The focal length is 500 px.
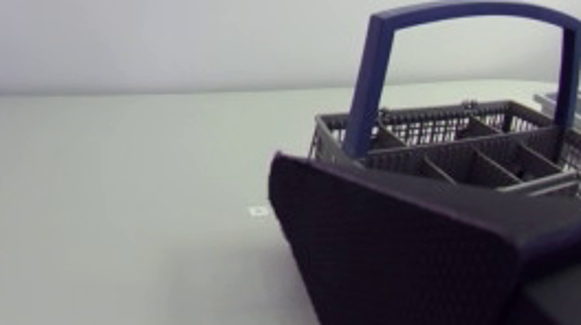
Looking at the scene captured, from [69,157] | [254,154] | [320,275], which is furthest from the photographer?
[254,154]

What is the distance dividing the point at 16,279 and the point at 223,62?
0.551 metres

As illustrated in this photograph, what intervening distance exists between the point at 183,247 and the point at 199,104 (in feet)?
1.224

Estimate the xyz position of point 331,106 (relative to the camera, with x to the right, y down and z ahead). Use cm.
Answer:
(6.5, -8.5, 78.6)

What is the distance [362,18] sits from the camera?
0.869 meters

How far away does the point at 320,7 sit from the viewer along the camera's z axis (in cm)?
83.1

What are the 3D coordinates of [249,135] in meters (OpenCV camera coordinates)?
(-0.054, -0.036, 0.654)

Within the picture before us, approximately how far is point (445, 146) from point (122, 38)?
0.562 meters

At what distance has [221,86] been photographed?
826 millimetres

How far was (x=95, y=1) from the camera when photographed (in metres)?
0.692

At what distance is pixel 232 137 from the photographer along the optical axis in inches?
25.23

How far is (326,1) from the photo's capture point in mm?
831

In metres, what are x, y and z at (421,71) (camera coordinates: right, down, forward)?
(0.266, -0.164, 0.963)

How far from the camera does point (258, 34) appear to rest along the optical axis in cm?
81.1

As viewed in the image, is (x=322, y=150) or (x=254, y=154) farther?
(x=254, y=154)

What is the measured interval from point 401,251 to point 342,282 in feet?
0.064

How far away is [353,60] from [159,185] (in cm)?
50.7

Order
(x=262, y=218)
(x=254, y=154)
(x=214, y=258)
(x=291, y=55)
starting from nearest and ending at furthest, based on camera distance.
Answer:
(x=214, y=258)
(x=262, y=218)
(x=254, y=154)
(x=291, y=55)

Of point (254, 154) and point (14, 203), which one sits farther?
point (254, 154)

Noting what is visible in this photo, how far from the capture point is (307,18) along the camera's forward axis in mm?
831

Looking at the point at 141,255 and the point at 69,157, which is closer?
the point at 141,255

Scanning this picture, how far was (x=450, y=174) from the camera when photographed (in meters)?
0.374

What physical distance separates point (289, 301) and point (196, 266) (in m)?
0.081
